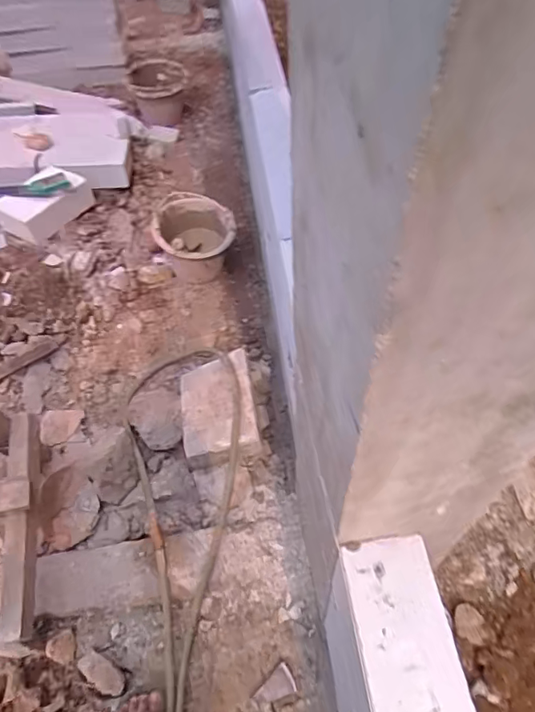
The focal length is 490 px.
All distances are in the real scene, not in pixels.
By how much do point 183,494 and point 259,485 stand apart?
7.79 inches

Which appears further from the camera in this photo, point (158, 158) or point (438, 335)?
point (158, 158)

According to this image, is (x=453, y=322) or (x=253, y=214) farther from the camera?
(x=253, y=214)

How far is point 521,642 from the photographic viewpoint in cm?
102.3

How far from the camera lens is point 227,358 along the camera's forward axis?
1.368 meters

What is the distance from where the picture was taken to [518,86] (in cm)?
17.2

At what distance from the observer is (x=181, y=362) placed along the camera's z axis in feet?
4.832

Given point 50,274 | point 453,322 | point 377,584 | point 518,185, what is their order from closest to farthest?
point 518,185, point 453,322, point 377,584, point 50,274

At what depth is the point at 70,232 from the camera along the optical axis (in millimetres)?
1543

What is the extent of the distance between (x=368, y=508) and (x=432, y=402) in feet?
0.644

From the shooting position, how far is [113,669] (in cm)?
104.6

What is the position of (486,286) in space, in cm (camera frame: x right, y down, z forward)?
(10.9, -3.5, 24.4)

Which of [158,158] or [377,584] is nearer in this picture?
[377,584]

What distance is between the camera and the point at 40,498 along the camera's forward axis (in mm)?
1237

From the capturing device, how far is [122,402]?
1414 millimetres

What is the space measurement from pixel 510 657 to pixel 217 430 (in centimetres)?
79.9

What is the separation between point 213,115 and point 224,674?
1.940 m

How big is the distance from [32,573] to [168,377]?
598 mm

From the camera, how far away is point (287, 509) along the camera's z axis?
1217 mm

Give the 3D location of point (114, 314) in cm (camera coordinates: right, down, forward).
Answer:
(-49.3, -13.5, 157.3)

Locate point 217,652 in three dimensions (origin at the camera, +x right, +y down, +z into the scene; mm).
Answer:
(-107, 636, 1049)

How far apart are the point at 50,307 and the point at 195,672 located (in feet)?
3.484

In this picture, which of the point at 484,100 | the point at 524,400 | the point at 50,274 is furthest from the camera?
the point at 50,274
